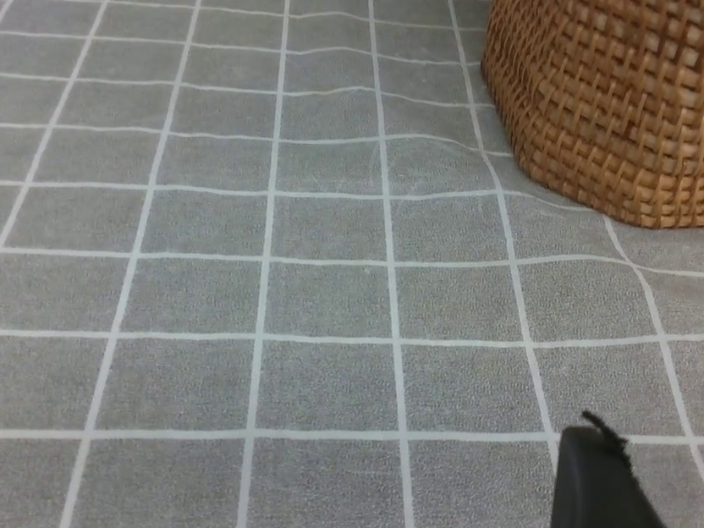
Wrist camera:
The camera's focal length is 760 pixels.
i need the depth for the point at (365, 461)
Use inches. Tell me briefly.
The camera is separated from the point at (365, 461) by 9.0 inches.
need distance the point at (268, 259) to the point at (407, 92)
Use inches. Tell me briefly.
From the point at (268, 259) to the point at (407, 92) it is 5.5 inches.
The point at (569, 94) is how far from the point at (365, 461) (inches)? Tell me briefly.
The straight-line distance between the point at (365, 461) and the point at (569, 94) is 6.9 inches.
